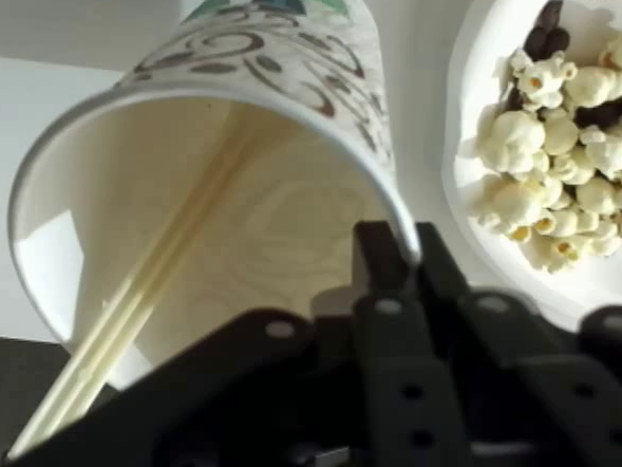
### What is the distance between the camera and the spot at pixel column 323, row 60?
[A] 25 centimetres
[B] 17 centimetres
[C] 11 centimetres
B

### What is the distance between the camera and the spot at pixel column 37, row 11?
[A] 13 centimetres
[B] 26 centimetres
[C] 54 centimetres
[D] 6 centimetres
B

### What is the distance between the camera and the spot at pixel column 290, row 325?
[A] 12 centimetres
[B] 26 centimetres
A

### What is the distance between the camera and the spot at pixel column 551, row 290?
[A] 32 centimetres
[B] 68 centimetres
[C] 148 centimetres
A

